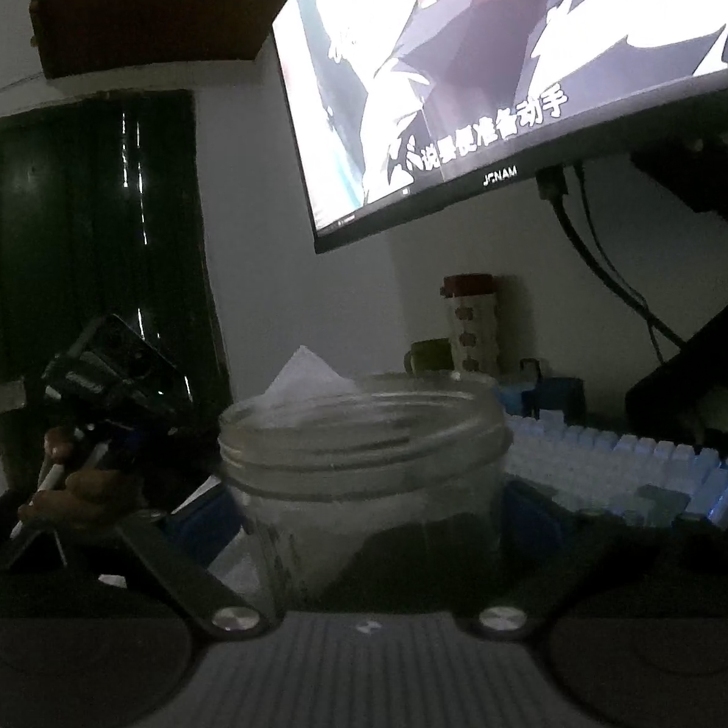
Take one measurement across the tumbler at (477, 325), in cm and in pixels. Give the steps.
Real size ≈ 7.6 cm
Edges: (448, 327), (498, 325)
Size in pixels = sqrt((498 - 448)^2 + (327 - 325)^2) = 50 px
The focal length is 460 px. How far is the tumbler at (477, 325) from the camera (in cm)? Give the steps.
Distance = focal length * real size / size in pixels = 460 * 7.6 / 50 = 69.9 cm
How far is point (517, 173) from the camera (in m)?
0.280
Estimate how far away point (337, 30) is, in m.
0.387
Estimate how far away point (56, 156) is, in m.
1.109
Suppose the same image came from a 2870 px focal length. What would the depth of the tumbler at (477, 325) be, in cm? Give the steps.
Distance = focal length * real size / size in pixels = 2870 * 7.6 / 50 = 436.2 cm
